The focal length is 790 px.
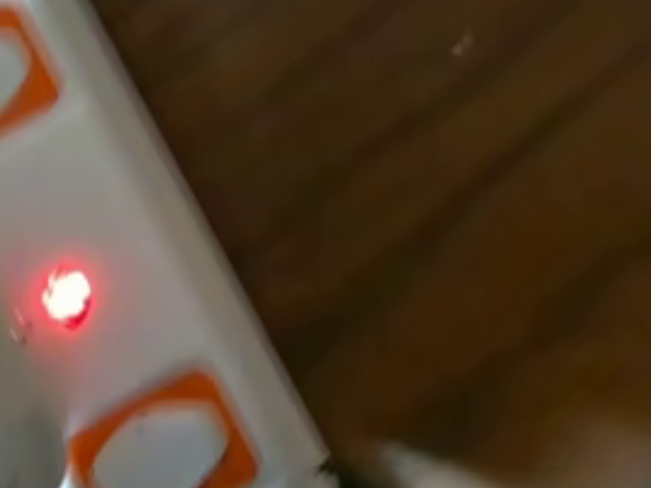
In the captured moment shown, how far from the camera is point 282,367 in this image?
0.377 feet

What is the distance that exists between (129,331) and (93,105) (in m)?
0.03

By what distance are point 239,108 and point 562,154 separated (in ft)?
0.14

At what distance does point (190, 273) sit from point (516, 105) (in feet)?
0.15

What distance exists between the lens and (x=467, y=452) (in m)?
0.11

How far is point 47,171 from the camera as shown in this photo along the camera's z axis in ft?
0.32

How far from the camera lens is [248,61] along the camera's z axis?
0.367ft

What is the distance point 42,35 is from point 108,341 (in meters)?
0.04

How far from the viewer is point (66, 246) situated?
9.6 centimetres

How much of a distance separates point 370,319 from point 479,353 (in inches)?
0.58

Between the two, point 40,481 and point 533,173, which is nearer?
point 40,481

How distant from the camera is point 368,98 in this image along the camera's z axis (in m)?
0.11

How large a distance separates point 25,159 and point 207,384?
0.121ft

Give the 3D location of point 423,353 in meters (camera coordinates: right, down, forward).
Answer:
(0.013, 0.015, 0.111)

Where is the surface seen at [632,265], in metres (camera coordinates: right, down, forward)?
(0.037, 0.003, 0.106)

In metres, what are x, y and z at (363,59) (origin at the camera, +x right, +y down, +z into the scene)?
(0.004, -0.025, 0.109)

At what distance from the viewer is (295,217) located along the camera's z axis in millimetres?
113

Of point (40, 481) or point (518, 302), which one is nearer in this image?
point (40, 481)

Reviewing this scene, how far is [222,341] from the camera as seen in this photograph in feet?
0.33

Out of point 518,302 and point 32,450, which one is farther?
point 518,302

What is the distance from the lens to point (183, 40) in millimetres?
114
